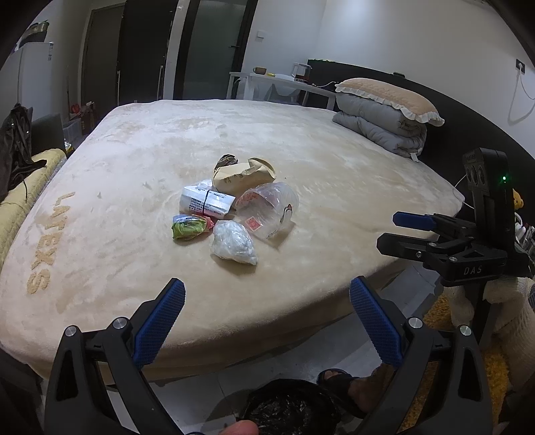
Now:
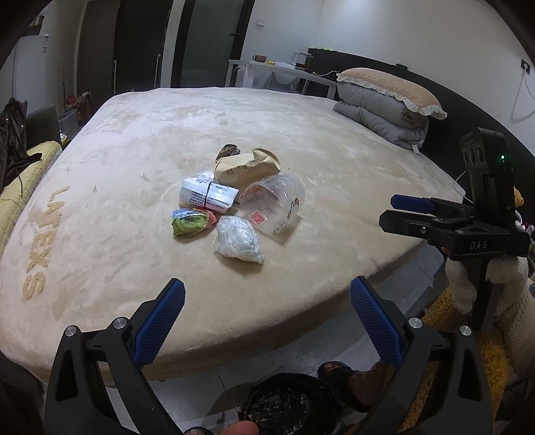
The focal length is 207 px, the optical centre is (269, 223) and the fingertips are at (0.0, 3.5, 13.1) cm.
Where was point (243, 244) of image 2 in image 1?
[237, 246]
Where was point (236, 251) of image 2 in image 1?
[231, 252]
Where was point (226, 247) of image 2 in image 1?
[222, 249]
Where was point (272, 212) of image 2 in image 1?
[267, 218]
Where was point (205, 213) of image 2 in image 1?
[203, 218]
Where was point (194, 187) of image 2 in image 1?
[193, 194]
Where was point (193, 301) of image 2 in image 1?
[192, 300]
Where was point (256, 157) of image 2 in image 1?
[251, 166]
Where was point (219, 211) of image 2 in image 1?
[216, 217]
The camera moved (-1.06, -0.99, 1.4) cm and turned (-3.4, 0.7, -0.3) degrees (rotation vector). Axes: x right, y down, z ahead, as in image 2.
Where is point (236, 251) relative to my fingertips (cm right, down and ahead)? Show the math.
Match in image 1: (231, 252)
Lens distortion: too large to triangulate
Estimated depth ≈ 21.3 cm
Right of the camera = (x - centre x) * depth / focal length = (236 - 269) * 21.3 / 207 = -3.4 cm
Down from the camera = (y - centre y) * depth / focal length = (251 - 223) * 21.3 / 207 = 2.9 cm
Offset = (right, down, depth) - fingertips = (-3.4, 2.9, 21.3) - (0.0, 3.5, 13.1) = (-3.4, -0.6, 8.2) cm
Is that point where the fingertips would close? no
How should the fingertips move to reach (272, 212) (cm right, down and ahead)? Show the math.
Match in image 1: (267, 218)
Lens distortion: small
Corrected for the turn = (267, 218) rotated by (3.4, -0.7, 0.3) degrees = (265, 206)
Parallax in x = 265 - 272 = -7 px, too small to triangulate
Estimated depth ≈ 27.7 cm
Right of the camera = (x - centre x) * depth / focal length = (272 - 269) * 27.7 / 207 = 0.4 cm
Down from the camera = (y - centre y) * depth / focal length = (212 - 223) * 27.7 / 207 = -1.5 cm
Offset = (right, down, depth) - fingertips = (0.4, -1.5, 27.7) - (0.0, 3.5, 13.1) = (0.4, -5.0, 14.6) cm
Is that point where the fingertips would close? no
